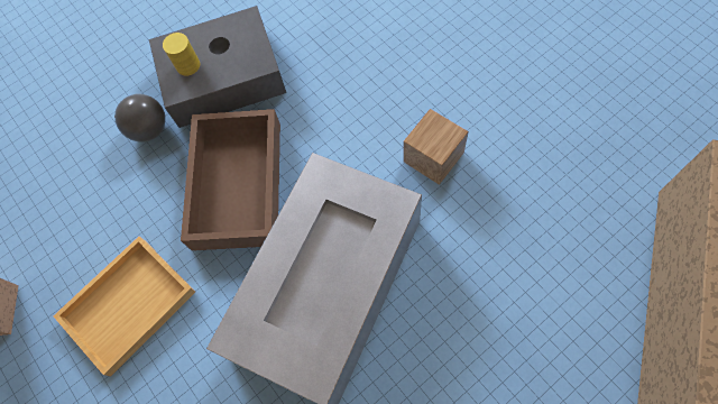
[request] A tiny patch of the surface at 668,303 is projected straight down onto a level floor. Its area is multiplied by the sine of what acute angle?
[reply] 0°
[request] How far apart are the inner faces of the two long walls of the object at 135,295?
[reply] 2.2 inches
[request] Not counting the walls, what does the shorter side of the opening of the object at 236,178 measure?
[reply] 2.3 inches
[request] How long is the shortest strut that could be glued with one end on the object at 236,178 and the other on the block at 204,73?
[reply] 0.3 inches
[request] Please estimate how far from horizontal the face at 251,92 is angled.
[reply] 90°
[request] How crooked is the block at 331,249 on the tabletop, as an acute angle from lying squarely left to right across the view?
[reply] 65°
